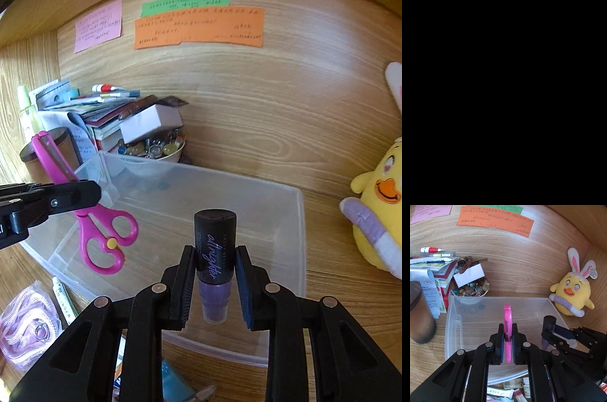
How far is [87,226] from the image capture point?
0.417 feet

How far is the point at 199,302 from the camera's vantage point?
167mm

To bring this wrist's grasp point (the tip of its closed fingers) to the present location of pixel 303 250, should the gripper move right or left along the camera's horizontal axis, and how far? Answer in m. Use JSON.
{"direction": "right", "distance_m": 0.067}

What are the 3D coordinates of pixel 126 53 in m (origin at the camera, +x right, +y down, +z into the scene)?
(-0.136, -0.261, 0.245)

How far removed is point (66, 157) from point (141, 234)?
0.163 metres

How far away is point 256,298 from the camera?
69mm

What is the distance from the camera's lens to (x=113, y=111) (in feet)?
0.820

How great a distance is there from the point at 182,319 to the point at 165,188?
0.639 feet

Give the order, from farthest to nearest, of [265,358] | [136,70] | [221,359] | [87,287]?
1. [136,70]
2. [87,287]
3. [221,359]
4. [265,358]

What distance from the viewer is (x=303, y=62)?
0.175m

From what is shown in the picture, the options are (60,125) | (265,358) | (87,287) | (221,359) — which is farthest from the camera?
(60,125)

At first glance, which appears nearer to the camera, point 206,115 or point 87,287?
point 87,287

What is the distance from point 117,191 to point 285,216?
9.25 inches

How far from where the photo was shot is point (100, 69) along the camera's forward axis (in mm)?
277

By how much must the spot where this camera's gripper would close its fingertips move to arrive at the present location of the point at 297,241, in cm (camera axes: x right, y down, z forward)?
(6.8, -0.6, 0.9)

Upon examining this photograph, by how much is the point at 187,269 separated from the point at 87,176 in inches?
7.84

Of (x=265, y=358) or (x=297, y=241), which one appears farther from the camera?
(x=297, y=241)

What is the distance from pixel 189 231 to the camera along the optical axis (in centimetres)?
23.1

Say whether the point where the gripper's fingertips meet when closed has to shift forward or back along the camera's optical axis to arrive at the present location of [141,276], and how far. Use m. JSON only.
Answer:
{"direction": "forward", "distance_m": 0.058}

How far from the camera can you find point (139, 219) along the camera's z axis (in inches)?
9.62

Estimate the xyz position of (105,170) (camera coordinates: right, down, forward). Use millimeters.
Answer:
(-137, -44, 248)

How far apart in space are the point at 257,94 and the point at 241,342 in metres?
0.299

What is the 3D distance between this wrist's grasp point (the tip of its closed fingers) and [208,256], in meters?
0.025

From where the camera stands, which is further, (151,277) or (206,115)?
(206,115)

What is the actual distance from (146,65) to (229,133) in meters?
0.187

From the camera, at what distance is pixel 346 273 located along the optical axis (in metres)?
0.175

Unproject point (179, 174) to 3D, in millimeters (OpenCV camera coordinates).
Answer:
(-25, -30, 213)
